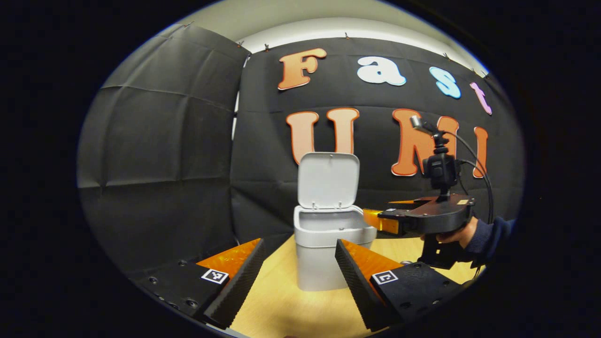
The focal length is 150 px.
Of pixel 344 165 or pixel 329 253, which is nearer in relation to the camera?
pixel 329 253

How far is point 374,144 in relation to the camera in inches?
22.45

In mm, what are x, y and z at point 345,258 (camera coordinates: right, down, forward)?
(40, 87, 105)

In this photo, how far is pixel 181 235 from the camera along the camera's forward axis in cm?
42.5

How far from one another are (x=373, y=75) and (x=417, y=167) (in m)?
0.542

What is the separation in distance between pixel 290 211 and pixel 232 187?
33.6 centimetres

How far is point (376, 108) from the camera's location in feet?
1.785

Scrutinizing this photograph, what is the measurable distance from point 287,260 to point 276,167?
49.9 cm

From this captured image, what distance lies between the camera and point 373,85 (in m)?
0.538

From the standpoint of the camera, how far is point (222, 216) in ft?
2.163

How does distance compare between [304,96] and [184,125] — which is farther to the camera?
[304,96]

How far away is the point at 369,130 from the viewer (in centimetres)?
57.0

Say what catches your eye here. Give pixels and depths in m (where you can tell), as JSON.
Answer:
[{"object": "pale grey garbage bin", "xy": [324, 263], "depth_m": 0.315}, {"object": "light wooden desktop", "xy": [281, 310]}]

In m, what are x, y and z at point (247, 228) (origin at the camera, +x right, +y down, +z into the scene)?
(-0.291, 0.364, 0.733)

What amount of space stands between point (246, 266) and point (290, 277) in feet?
1.617

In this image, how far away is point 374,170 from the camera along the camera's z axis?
1.913 feet

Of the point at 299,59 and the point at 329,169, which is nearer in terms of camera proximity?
the point at 329,169

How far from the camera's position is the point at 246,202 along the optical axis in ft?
2.434
